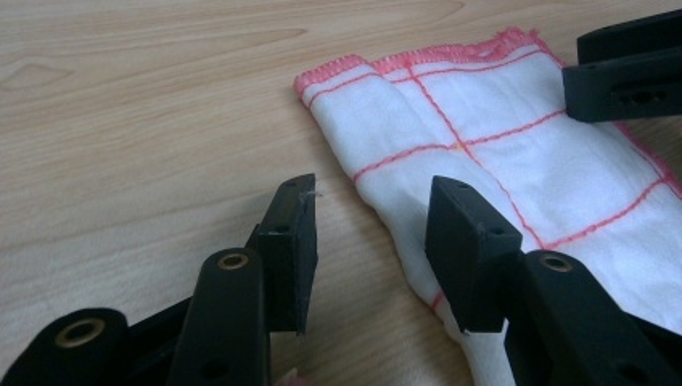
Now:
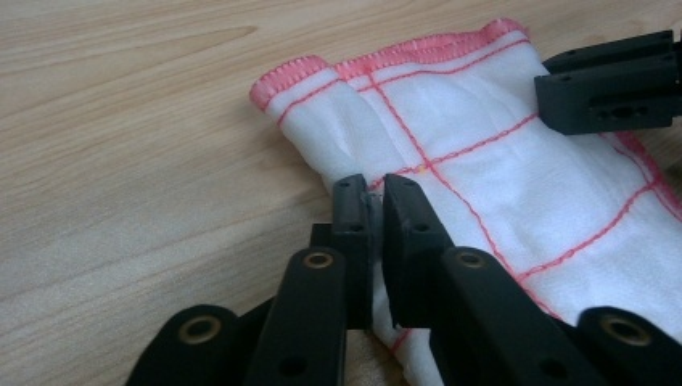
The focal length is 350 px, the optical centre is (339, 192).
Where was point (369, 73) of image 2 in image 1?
[408, 66]
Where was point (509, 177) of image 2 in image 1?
[534, 162]
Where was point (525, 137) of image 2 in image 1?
[546, 130]
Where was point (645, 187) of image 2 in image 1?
[659, 180]
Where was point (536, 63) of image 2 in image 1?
[554, 68]
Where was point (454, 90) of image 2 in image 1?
[482, 88]
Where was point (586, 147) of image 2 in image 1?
[604, 140]
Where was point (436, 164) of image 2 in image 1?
[469, 145]
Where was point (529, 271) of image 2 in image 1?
[557, 241]
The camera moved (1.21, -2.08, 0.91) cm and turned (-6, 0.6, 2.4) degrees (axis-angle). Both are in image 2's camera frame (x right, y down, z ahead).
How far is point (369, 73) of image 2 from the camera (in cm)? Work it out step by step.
Match in image 1: (408, 66)
Lens distortion: small
Without the rotation = (408, 66) rotated by (6, -0.6, -2.4) degrees = (401, 20)
Parallax in y = 20 - 73 = -53 px
Pixels from centre = 20 - 192 = -172 px
Depth = (focal length * move down - pixels from centre * move ahead) / parallax = (350 * (-2.08) - (-172) * 0.91) / (-53) = (-728 - (-156.52)) / (-53) = -571.48 / (-53) = 10.8 cm
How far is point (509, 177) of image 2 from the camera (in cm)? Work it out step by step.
Match in image 1: (534, 162)
Lens distortion: small
Without the rotation = (534, 162) rotated by (6, -0.6, -2.4) degrees = (530, 117)
Parallax in y = 117 - 177 = -60 px
Pixels from centre = 117 - 192 = -75 px
Depth = (focal length * move down - pixels from centre * move ahead) / parallax = (350 * (-2.08) - (-75) * 0.91) / (-60) = (-728 - (-68.25)) / (-60) = -659.75 / (-60) = 11.0 cm
